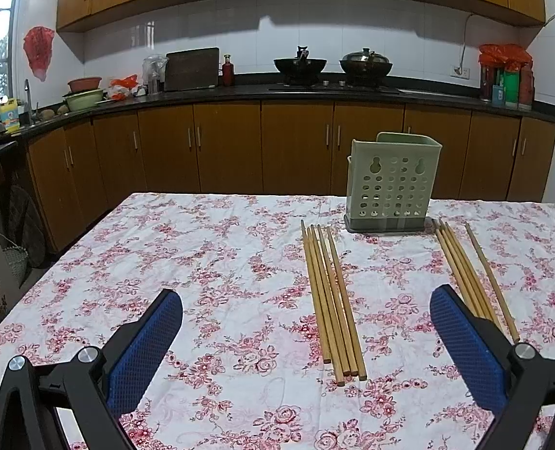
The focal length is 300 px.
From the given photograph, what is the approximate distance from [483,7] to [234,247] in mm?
2240

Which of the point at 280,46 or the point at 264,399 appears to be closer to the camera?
the point at 264,399

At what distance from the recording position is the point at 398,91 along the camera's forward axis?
1539 millimetres

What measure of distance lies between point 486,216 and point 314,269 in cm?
38.2

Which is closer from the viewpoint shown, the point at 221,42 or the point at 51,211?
the point at 51,211

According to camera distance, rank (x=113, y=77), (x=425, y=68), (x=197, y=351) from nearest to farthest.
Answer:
(x=197, y=351) → (x=425, y=68) → (x=113, y=77)

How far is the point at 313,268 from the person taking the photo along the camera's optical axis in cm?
37.6

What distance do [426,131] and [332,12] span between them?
1.075 metres

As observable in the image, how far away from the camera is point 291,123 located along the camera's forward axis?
150.7 cm

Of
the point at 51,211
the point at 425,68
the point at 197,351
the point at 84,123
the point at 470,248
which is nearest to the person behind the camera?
the point at 197,351

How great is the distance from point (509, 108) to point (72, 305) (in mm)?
2102

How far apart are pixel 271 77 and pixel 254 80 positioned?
0.126m

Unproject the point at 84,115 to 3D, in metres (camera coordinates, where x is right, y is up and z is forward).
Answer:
(-1.259, 0.664, 1.525)

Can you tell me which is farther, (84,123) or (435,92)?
(435,92)

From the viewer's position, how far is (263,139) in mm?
1566

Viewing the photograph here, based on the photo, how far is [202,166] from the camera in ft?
5.489

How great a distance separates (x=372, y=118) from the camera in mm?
1444

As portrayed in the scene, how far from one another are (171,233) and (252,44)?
1.852 metres

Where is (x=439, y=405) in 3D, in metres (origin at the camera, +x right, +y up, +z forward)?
(0.131, -0.157, 0.191)

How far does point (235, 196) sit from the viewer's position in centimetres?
58.4

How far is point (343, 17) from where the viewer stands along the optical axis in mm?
1650

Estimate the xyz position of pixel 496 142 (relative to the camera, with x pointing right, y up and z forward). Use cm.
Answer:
(129.7, 47.6, 138.4)

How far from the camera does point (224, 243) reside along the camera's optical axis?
438 mm
